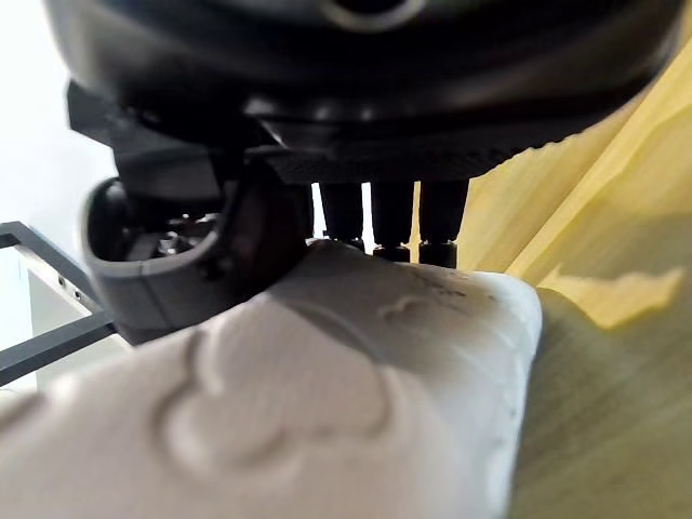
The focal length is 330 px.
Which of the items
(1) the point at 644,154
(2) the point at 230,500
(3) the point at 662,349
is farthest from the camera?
(1) the point at 644,154

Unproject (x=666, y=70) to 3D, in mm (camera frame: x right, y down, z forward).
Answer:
(95, -58, 95)

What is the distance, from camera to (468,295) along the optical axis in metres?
0.07

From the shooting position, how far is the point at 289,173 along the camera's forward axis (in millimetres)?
69

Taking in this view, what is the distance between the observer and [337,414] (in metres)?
0.05

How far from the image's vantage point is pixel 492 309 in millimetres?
72

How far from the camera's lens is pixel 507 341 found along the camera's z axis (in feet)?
0.22

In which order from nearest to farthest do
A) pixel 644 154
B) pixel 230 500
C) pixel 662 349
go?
pixel 230 500
pixel 662 349
pixel 644 154

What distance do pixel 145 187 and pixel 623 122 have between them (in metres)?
0.14

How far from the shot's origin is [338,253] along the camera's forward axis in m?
0.08

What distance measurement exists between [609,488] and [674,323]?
33 mm

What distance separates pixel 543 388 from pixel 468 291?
0.03 metres

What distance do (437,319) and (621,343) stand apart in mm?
42

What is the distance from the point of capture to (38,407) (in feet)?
0.13

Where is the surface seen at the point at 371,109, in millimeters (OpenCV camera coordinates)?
(3, -23, 49)

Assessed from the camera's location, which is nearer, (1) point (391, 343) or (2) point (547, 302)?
(1) point (391, 343)

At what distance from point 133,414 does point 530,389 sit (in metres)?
0.09

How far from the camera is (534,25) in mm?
39

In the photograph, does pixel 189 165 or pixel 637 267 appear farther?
pixel 637 267

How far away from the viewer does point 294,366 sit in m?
0.05

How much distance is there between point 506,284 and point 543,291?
3.3 centimetres

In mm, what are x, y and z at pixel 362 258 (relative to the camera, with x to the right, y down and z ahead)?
(2, -1, 74)
